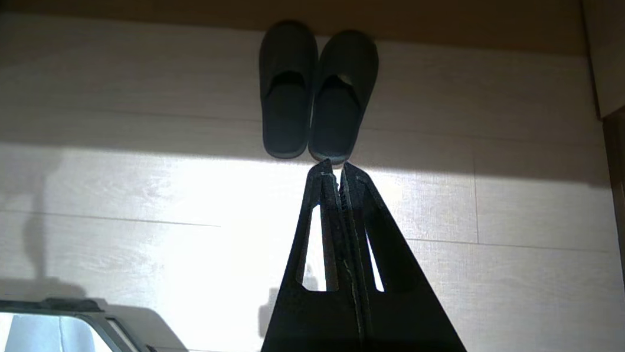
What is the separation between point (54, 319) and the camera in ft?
1.191

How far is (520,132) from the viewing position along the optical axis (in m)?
0.709

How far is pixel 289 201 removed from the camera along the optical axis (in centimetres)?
65.7

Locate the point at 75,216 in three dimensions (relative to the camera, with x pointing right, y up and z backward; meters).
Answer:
(-0.401, -0.068, -0.635)

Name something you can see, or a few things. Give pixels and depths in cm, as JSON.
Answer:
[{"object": "slippers", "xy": [320, 88], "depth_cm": 68.3}]

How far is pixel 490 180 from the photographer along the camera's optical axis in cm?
68.1

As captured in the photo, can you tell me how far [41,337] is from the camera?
1.180ft

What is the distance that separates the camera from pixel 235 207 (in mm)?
651

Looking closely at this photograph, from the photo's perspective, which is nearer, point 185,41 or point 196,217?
point 196,217

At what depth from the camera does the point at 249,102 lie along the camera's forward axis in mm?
707

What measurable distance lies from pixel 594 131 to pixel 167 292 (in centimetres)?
81.6

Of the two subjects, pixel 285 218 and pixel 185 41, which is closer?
pixel 285 218

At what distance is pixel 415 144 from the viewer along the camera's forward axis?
0.695 m

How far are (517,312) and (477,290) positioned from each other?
7.3 cm

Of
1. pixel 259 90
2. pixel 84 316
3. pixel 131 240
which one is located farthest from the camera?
pixel 259 90

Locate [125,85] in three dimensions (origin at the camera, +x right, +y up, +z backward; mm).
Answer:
(-347, 167, -706)

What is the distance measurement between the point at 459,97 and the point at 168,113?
0.542m

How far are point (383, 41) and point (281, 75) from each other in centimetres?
22.0
